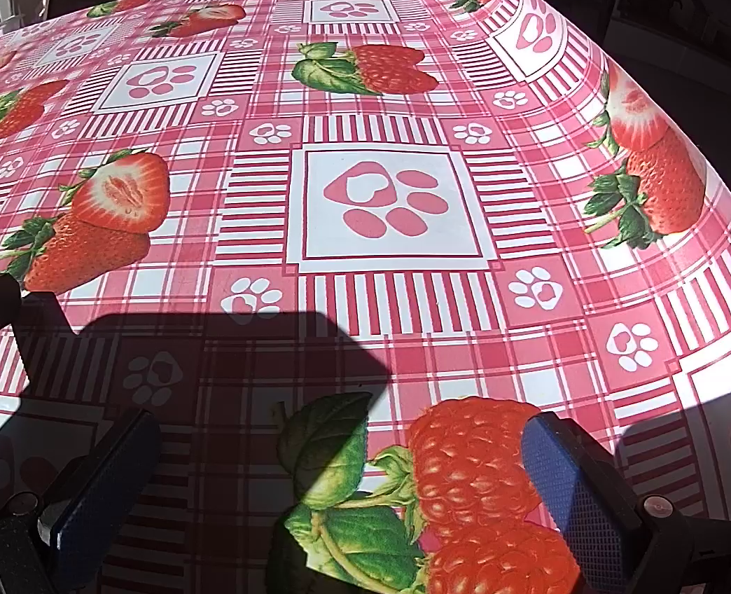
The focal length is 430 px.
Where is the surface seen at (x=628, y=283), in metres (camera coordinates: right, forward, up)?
(0.107, 0.153, 0.005)

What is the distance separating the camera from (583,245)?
168mm

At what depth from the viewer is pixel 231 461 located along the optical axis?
0.12 m

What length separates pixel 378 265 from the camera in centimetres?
16.4

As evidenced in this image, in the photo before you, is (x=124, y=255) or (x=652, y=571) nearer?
(x=652, y=571)

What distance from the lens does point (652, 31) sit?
5.223 feet

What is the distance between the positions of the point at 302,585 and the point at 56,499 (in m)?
0.07

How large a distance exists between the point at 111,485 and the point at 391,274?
118 mm

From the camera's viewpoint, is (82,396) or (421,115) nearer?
(82,396)

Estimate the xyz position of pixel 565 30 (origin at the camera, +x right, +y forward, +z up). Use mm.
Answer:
(127, 209, 162)

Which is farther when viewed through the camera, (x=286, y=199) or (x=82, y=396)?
(x=286, y=199)

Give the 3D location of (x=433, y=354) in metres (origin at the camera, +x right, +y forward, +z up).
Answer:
(0.023, 0.144, -0.019)

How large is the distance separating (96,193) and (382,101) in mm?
166

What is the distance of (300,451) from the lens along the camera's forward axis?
4.83 inches

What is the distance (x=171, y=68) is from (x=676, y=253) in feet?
1.07

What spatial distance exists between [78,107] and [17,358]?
7.67 inches

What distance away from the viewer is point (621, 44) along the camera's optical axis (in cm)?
167.5

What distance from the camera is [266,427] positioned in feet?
0.41

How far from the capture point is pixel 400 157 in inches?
7.97

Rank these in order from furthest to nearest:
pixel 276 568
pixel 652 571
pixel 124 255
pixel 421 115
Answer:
1. pixel 421 115
2. pixel 124 255
3. pixel 276 568
4. pixel 652 571

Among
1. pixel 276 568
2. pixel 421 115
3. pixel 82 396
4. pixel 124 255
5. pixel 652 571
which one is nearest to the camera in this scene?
pixel 652 571

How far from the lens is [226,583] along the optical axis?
0.320 ft

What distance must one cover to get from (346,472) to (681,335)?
0.13 metres
